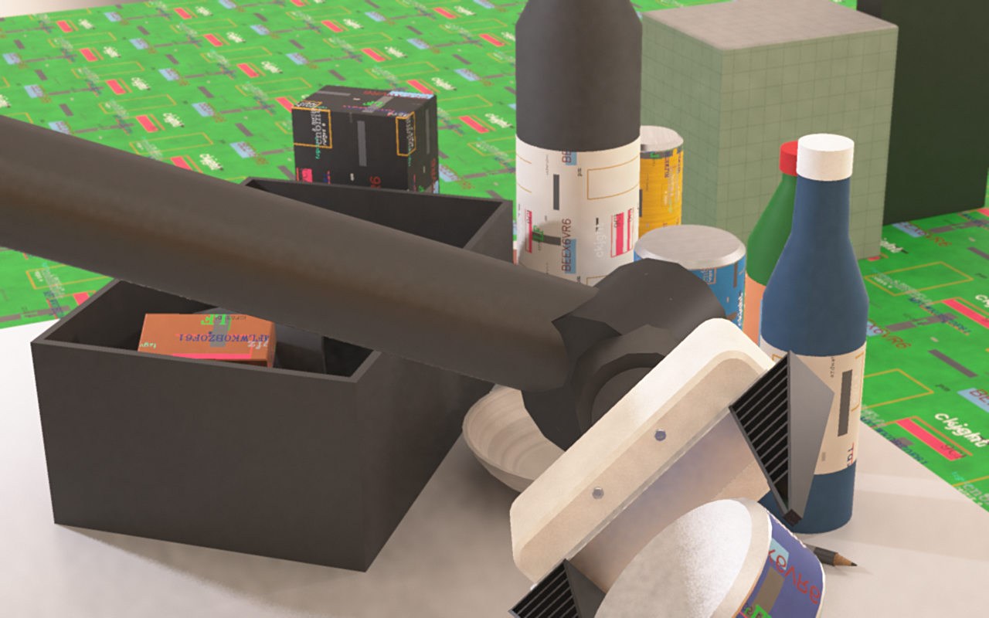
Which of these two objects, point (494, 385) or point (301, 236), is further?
point (494, 385)

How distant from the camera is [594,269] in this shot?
1.205 metres

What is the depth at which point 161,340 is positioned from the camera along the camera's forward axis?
100.2cm

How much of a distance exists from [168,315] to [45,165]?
11.09 inches

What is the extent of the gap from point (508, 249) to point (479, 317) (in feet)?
1.352

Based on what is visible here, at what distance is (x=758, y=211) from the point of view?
3.219 meters

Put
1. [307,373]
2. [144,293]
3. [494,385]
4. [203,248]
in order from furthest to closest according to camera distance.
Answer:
[494,385] → [144,293] → [307,373] → [203,248]

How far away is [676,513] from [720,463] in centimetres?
2.7

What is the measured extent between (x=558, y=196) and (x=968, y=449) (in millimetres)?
1643

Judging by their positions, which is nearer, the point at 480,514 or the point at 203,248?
the point at 203,248

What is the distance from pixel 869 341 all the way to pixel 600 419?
7.853ft

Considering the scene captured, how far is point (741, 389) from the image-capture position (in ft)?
2.153

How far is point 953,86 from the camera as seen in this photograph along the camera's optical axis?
11.394 ft

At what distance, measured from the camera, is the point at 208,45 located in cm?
495.7

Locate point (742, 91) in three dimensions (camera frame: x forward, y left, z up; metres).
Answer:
(3.107, -0.452, 0.396)

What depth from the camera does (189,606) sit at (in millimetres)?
942

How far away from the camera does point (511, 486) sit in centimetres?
101.7

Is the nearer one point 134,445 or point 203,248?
point 203,248

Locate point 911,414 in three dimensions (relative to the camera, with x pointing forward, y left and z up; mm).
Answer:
(2756, -673, -170)

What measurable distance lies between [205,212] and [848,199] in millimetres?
375

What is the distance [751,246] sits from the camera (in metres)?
1.045

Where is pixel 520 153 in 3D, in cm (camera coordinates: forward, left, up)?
(119.9, -1.8, 10.9)

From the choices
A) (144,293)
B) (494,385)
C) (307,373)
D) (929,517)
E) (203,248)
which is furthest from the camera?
(494,385)
